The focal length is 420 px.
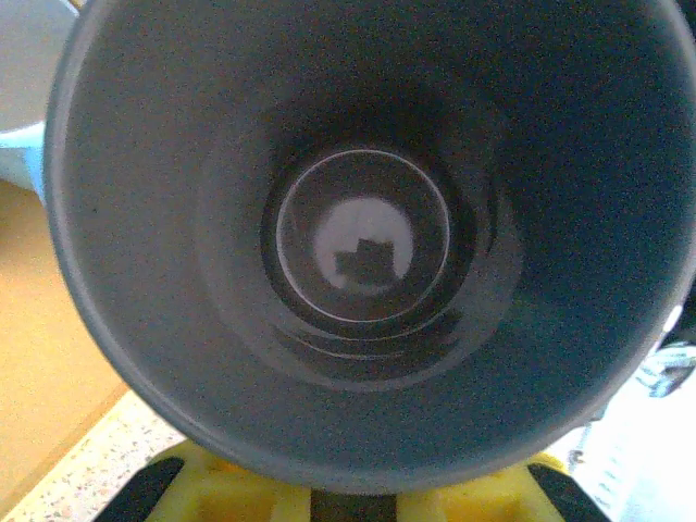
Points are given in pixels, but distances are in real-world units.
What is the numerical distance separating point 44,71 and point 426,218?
194 mm

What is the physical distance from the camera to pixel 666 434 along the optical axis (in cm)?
36.6

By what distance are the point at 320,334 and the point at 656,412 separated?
0.386 metres

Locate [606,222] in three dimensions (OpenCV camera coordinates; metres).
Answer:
(0.039, -0.006, 0.063)

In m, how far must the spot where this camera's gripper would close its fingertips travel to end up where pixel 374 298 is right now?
0.051

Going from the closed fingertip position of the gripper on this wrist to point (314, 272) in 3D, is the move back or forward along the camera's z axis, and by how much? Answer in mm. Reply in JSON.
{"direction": "forward", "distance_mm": 45}

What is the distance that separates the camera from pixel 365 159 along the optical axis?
5.44 inches

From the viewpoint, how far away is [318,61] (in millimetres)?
88

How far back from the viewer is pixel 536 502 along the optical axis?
5.3 cm

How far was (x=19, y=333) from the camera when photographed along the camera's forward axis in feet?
0.806

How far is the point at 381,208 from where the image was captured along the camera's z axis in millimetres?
140

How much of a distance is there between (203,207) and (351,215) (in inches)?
2.46

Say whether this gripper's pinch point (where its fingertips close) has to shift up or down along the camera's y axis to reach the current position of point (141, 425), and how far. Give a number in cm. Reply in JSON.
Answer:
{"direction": "down", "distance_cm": 6.6}

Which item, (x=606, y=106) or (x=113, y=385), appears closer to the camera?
(x=606, y=106)

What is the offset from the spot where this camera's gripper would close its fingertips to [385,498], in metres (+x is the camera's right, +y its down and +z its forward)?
(0.004, -0.004, -0.040)

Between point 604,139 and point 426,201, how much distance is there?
0.244 ft

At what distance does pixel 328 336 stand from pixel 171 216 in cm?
6.3

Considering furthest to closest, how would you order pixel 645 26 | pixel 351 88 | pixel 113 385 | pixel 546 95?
pixel 113 385, pixel 351 88, pixel 546 95, pixel 645 26

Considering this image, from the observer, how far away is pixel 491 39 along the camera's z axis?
74mm

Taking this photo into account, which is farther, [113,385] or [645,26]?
[113,385]

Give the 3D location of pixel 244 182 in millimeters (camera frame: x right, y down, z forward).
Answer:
(-25, -19, 102)

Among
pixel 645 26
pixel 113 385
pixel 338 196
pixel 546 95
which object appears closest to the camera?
pixel 645 26

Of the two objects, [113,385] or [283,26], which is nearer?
[283,26]

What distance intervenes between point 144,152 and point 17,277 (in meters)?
0.251

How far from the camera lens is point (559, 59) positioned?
6.6cm

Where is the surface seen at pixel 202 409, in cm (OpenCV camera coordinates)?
(-1.8, 1.8, 5.2)

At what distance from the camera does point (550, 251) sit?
0.078 m
